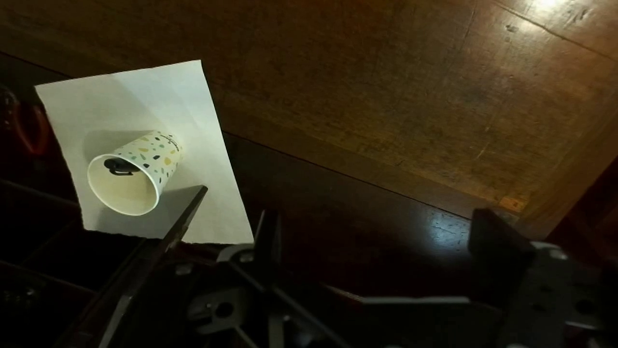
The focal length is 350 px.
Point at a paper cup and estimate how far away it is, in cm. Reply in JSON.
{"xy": [129, 192], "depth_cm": 47.9}
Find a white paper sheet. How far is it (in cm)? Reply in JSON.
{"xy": [106, 108], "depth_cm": 51.3}
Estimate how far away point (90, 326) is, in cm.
46.7
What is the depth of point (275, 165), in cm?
53.2
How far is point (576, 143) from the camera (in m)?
0.470
